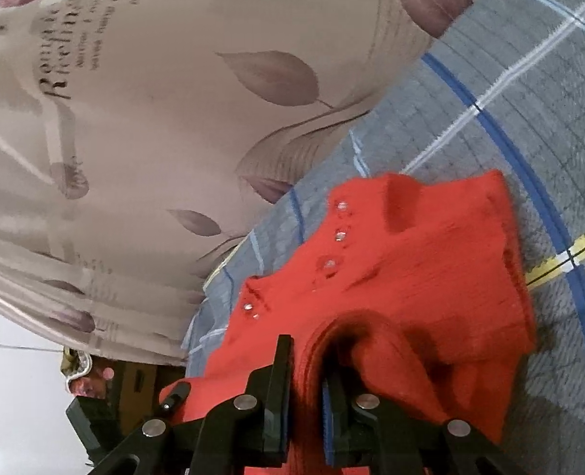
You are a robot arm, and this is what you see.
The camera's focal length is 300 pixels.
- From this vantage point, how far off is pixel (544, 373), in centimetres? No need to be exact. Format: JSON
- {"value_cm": 7}
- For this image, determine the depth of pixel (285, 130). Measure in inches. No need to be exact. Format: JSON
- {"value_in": 11}
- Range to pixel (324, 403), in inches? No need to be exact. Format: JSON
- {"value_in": 3}
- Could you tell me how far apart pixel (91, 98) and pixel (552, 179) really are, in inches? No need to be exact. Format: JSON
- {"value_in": 14}
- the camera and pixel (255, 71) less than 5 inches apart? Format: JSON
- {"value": false}
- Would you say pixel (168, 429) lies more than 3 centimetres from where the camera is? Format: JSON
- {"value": true}
